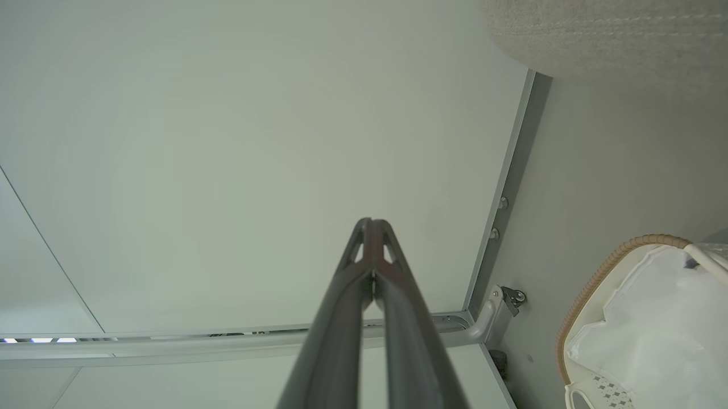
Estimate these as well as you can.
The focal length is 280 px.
1. Figure out the depth difference between the point at <458, 358> and the closer point at <485, 63>
In cm, please. Answer in JSON.
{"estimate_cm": 19.5}
2. How far is the point at <335, 17> to the point at <458, 358> in cm? Answer in JSON.
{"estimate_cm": 89.0}
3. Less than 90cm from the camera: is that where the point at <77, 156> is? Answer in JSON.
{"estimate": true}
4. Estimate the true distance between the point at <151, 131> and the point at <667, 62>. In cm, please. Answer in JSON.
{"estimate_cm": 75.5}
5. Seen from the camera, which is farther off, the point at <667, 62> or the point at <151, 131>? Answer in JSON.
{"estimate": "point at <151, 131>"}
